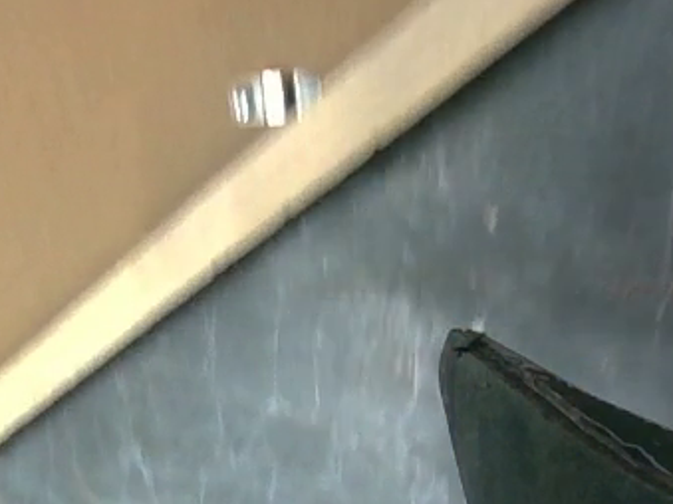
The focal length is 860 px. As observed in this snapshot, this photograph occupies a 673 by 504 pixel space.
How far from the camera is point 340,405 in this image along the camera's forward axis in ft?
0.665

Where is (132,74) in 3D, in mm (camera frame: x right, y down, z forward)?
(-52, -45, 213)

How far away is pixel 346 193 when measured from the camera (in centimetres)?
19.3

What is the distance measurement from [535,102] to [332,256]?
55mm

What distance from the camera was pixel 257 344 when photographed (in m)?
0.211

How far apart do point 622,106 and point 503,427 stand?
71 millimetres

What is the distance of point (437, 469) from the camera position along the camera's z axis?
0.194 m

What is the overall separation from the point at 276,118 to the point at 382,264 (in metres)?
0.041

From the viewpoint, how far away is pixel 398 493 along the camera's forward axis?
0.200 metres

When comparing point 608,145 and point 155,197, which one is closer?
point 608,145

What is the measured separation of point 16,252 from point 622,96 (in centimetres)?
16.7

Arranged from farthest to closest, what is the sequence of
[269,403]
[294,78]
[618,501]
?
[269,403], [294,78], [618,501]

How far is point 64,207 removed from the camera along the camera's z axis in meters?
0.231

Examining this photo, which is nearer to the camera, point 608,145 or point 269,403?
point 608,145

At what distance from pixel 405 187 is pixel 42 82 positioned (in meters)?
0.109

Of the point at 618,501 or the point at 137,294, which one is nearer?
the point at 618,501

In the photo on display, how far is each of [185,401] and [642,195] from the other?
12.2 centimetres

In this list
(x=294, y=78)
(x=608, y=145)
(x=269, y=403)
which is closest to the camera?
(x=608, y=145)

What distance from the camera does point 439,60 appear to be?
0.167m

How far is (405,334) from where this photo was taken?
192 millimetres

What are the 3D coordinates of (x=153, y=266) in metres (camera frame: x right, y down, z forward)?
(-0.045, 0.004, 0.207)

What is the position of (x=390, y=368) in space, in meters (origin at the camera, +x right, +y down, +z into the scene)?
(0.011, 0.026, 0.195)

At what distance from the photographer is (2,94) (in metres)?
0.235
